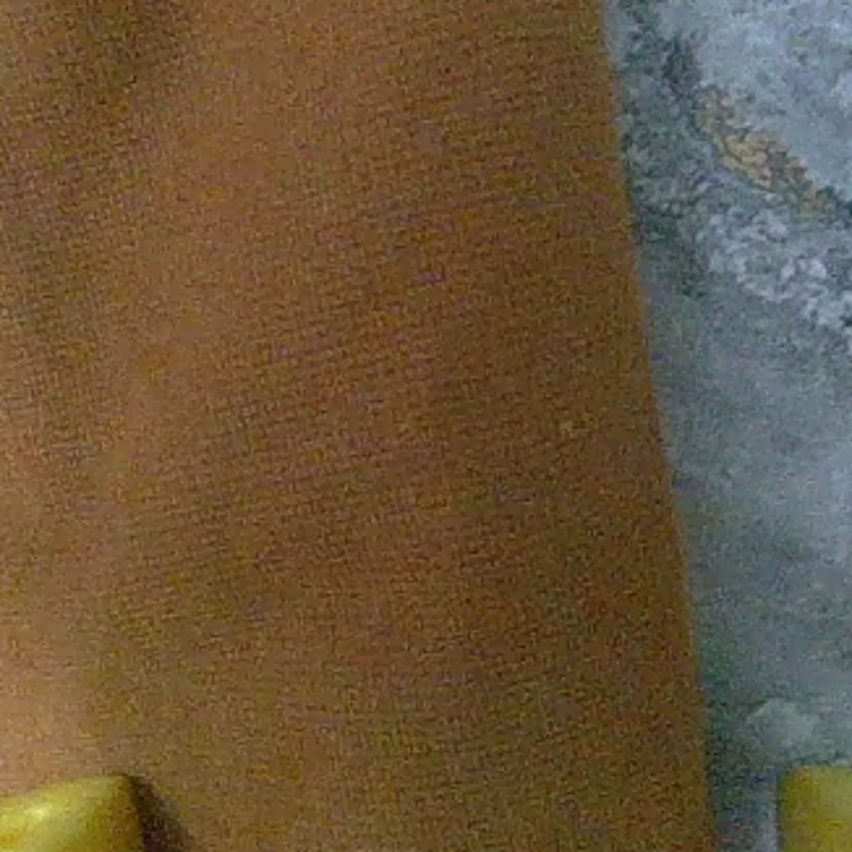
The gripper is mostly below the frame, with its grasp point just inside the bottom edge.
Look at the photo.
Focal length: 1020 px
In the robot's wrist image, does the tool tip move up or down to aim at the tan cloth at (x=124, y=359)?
In the camera picture, the jaws need to travel toward the tan cloth by going up.

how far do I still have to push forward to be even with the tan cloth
Measured along the approach axis, the fingertips are short of the tan cloth by 1.2 cm.

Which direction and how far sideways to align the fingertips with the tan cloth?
To be in line with the tan cloth, the fingertips should slide 2.8 cm left.

